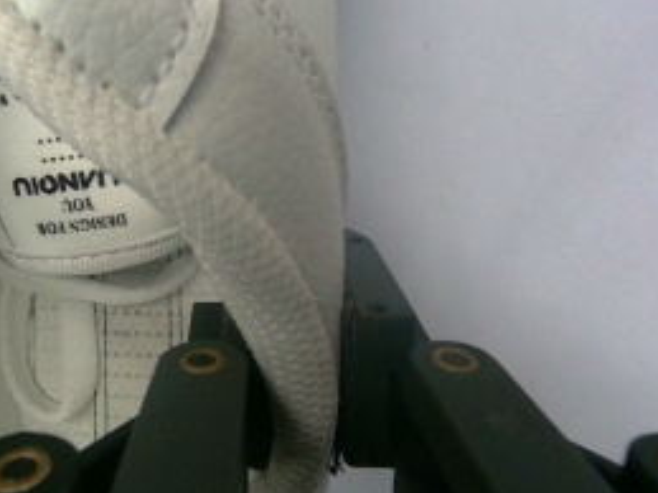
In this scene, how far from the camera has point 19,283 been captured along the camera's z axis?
14.9cm

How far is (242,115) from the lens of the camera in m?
0.065

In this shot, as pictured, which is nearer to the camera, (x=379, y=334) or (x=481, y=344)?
(x=379, y=334)

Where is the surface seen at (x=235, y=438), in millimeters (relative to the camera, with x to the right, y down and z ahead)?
(-11, 21, 61)

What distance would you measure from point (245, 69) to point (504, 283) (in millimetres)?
131

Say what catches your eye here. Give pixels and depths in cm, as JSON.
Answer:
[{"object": "sneaker", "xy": [128, 87], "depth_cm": 5.8}]

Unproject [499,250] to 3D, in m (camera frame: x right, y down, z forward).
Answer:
(0.050, 0.001, 0.176)

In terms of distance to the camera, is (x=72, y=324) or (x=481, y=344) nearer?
(x=72, y=324)

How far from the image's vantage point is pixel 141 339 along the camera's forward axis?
6.27 inches

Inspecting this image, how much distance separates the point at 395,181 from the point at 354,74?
0.040 m

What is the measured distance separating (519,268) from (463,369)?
0.106 m

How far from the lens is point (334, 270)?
0.266 ft

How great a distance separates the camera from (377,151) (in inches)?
7.39

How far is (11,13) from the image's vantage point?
5.3cm

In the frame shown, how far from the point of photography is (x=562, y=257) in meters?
0.171

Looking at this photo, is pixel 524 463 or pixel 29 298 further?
pixel 29 298

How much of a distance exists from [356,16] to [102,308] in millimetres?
128

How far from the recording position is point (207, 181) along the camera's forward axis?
6.3 centimetres
